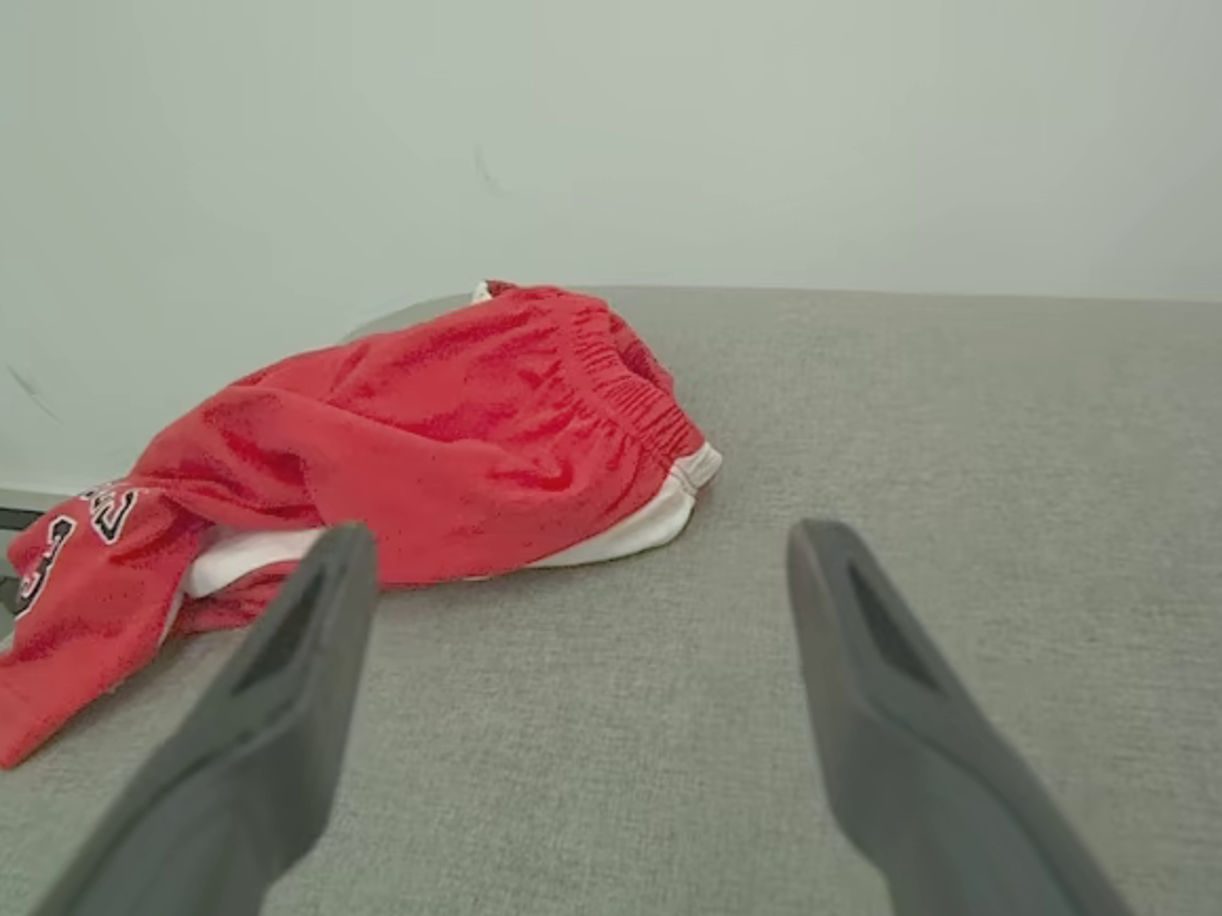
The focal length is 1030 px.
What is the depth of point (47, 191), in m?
0.796
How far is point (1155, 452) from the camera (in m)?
0.342
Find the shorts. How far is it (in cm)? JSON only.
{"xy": [399, 448], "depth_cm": 29.9}
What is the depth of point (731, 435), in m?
0.381
